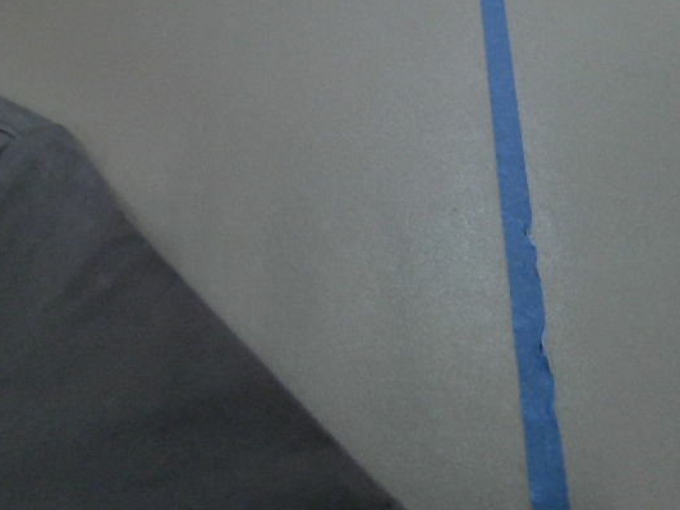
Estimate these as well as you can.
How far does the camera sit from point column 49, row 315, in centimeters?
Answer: 20
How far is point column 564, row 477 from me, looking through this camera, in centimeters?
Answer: 16
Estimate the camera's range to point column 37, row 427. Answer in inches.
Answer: 7
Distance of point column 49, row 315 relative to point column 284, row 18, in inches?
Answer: 6
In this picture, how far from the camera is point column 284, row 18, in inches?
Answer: 10
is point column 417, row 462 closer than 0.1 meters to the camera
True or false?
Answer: False.
